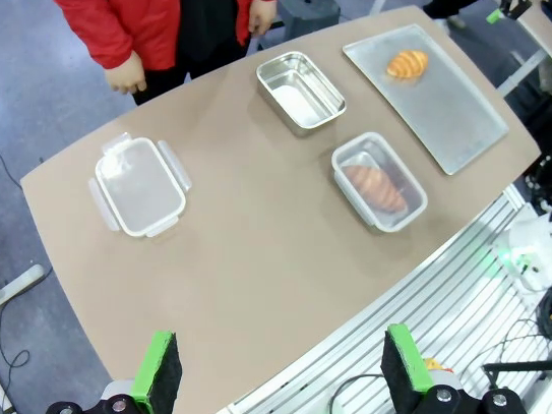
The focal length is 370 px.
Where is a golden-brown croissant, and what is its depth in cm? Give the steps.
Pixel: (370, 181)
Edges: (359, 166), (393, 211)
Span in the image = √((393 − 359)² + (211 − 166)²) = 56 px
Real span ≈ 11.3 cm
Distance = focal length × real span / span in the image = 370 × 11.3 / 56 = 74.7 cm
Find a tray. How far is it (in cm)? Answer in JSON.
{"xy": [442, 107], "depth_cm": 83.8}
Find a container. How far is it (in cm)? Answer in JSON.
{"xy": [294, 86], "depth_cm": 78.0}
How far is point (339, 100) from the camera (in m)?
0.74
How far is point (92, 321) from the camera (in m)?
0.59
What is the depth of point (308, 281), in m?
0.67
